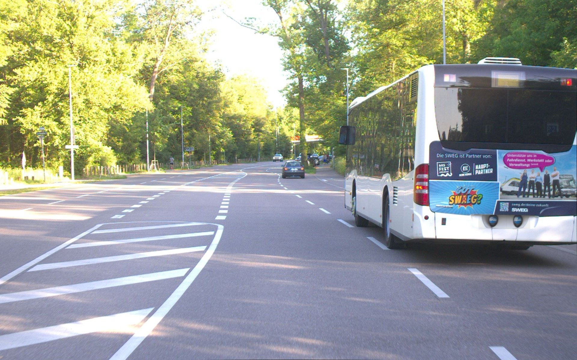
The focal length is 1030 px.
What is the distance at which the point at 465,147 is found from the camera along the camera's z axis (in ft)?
44.8

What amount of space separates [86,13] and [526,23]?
38687 millimetres

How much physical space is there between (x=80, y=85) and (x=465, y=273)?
67.4 metres

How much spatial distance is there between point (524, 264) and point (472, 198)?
1.96 meters

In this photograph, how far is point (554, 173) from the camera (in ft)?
45.0

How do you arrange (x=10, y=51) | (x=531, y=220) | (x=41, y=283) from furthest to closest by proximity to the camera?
(x=10, y=51), (x=531, y=220), (x=41, y=283)

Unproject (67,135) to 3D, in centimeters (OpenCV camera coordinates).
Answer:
(-1702, -319, 7998)

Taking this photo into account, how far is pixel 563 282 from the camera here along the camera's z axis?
12.9 m

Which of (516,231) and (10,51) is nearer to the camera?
(516,231)

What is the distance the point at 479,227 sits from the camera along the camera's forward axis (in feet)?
44.9

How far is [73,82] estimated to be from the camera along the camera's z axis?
258 feet

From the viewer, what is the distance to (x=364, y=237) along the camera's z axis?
20.1m

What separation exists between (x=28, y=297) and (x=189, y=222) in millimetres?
12605

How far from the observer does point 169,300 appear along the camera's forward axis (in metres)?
11.0

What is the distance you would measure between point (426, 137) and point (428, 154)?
75 cm

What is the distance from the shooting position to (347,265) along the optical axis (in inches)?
579

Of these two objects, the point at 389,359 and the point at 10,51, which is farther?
the point at 10,51

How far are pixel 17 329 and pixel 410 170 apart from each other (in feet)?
26.9

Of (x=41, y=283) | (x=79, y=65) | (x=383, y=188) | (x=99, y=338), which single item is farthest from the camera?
(x=79, y=65)

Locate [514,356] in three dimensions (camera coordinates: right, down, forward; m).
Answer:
(1.80, 1.42, 8.12)

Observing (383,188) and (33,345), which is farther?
(383,188)

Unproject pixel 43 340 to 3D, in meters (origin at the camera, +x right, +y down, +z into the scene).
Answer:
(-2.01, 1.35, 8.51)

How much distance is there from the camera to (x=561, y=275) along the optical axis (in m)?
13.7
